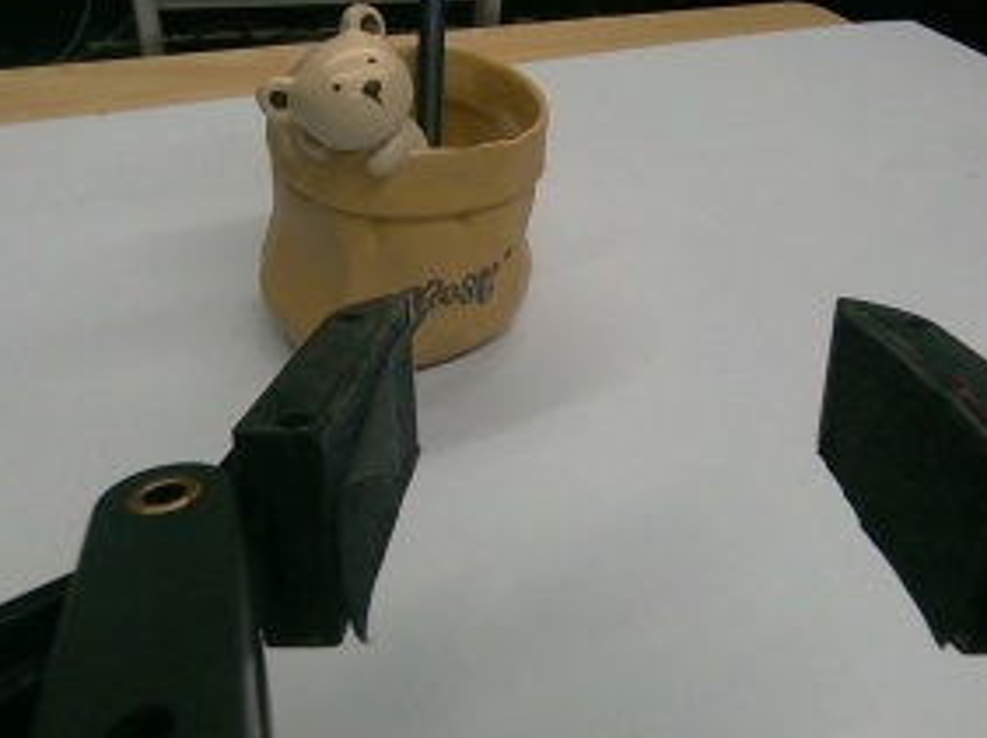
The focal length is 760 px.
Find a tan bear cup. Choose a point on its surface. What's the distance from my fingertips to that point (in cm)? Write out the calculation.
Where the fingertips would meet: pixel (611, 369), depth: about 11.4 cm
Tan bear cup: pixel (400, 218), depth: about 19.9 cm
Forward = object depth - fingertip depth = 19.9 - 11.4 = 8.5 cm
Right of the fingertips: about -4.8 cm
Down from the fingertips: about -3.4 cm
Distance = sqrt(forward^2 + right^2 + down^2) = sqrt(8.5^2 + (-4.8)^2 + (-3.4)^2) = 10.3 cm
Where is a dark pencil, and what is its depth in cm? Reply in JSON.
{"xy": [435, 110], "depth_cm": 22.9}
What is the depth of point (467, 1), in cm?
174.7
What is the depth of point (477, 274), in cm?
22.4
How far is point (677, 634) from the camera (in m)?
0.187
